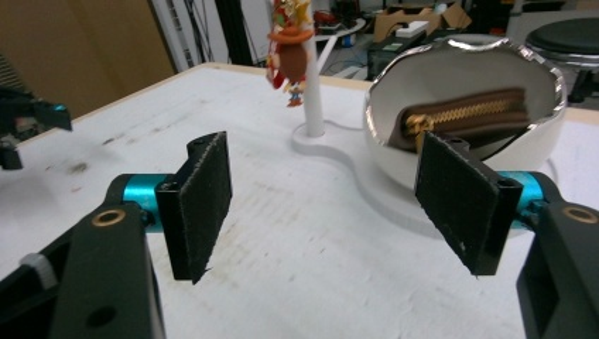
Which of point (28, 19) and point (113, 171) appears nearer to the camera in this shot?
point (113, 171)

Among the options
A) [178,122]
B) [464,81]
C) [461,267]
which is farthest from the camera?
[178,122]

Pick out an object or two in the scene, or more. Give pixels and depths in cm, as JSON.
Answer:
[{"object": "pouch", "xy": [468, 116], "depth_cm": 17.9}]

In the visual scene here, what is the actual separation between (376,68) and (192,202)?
1669mm

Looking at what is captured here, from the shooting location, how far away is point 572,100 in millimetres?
930

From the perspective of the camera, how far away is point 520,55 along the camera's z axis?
216 mm

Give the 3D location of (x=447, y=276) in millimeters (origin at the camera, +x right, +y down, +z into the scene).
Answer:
(102, 73, 209)

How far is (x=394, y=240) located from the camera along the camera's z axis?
238 millimetres

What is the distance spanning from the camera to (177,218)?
7.3cm

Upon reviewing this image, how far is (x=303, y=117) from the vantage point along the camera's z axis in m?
0.41

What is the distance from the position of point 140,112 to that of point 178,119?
96 mm

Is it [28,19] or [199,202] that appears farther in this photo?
[28,19]

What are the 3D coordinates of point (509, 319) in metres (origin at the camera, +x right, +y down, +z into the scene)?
(0.125, 0.089, 0.181)

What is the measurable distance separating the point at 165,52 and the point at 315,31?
150.9 cm

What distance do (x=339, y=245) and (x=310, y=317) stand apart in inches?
2.42

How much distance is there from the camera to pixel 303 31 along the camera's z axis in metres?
0.27

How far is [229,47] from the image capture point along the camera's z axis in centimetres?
141.6

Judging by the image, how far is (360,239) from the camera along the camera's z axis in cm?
24.3
